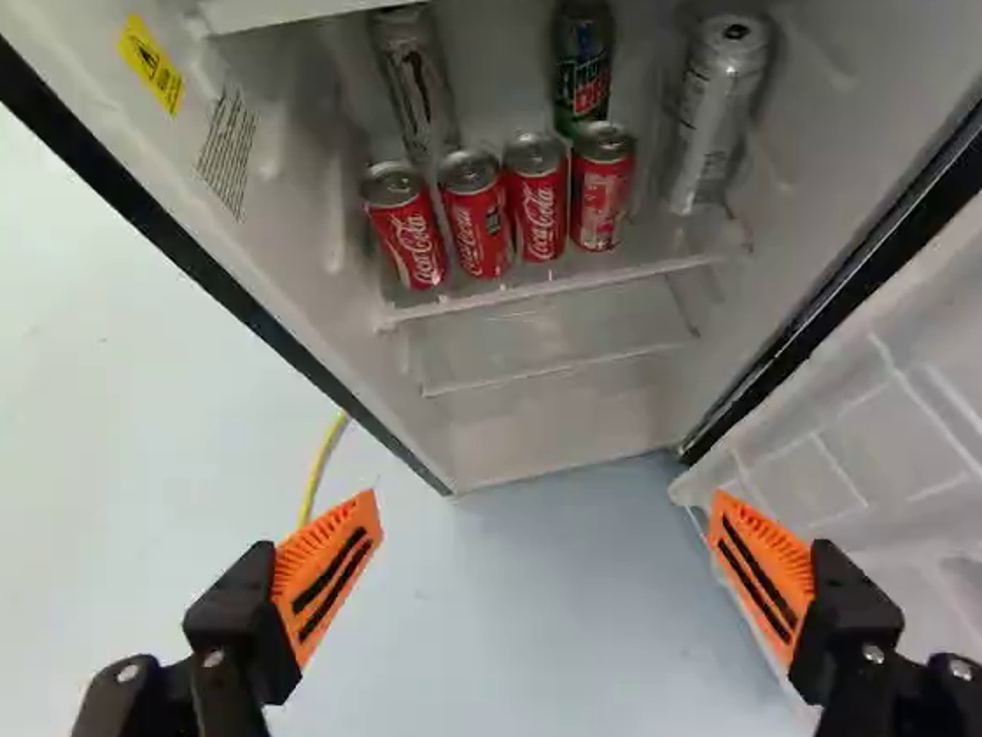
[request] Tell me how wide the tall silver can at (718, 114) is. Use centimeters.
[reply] 5.7
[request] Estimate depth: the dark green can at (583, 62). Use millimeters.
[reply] 433
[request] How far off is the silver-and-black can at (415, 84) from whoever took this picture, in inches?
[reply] 15.7
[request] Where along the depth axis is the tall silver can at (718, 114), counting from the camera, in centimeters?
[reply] 35.7
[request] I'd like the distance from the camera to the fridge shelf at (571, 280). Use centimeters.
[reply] 43.1
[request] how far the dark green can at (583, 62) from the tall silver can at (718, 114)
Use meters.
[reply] 0.172
